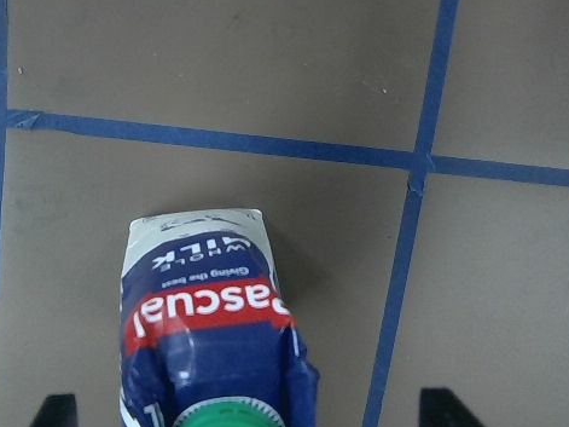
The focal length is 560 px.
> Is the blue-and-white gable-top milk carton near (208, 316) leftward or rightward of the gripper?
left
